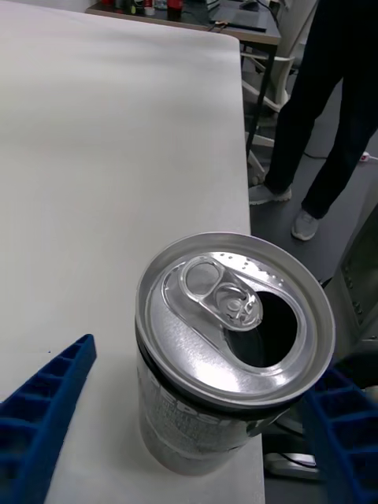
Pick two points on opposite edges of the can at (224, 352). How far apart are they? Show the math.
Actual size ≈ 4.9 cm
Edge pixels: (138, 356), (333, 349)
Size in pixels = √((333 - 138)² + (356 - 349)²) = 195 px
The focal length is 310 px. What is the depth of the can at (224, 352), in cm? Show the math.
Depth = focal length · actual size / size in pixels = 310 · 4.9 / 195 = 7.8 cm
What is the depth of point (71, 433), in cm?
14.6
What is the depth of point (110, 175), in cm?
28.9
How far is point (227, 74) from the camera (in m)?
0.515
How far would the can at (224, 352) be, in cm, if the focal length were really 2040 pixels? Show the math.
Depth = focal length · actual size / size in pixels = 2040 · 4.9 / 195 = 51.3 cm
